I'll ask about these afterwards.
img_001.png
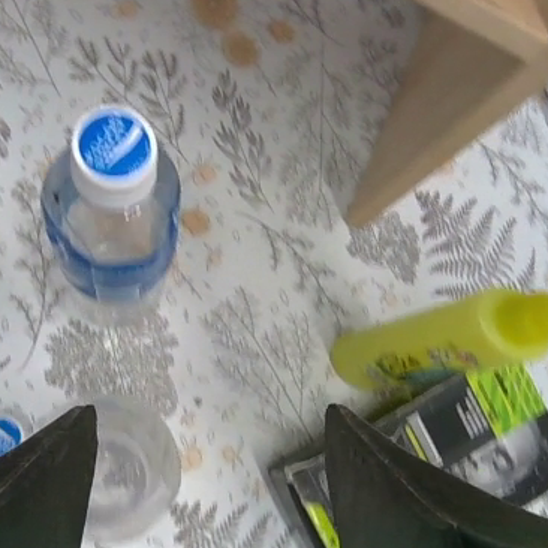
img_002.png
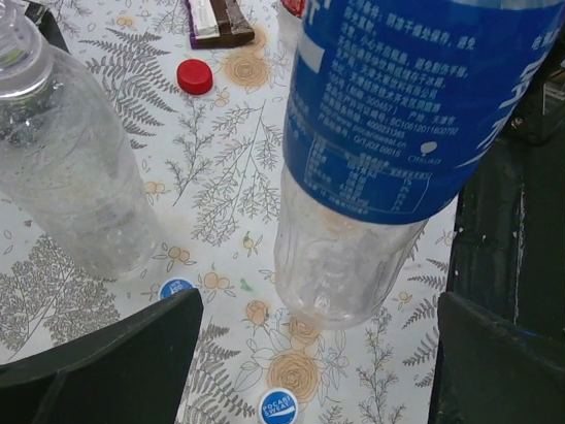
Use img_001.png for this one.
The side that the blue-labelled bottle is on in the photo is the left.
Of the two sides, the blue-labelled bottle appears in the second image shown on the right.
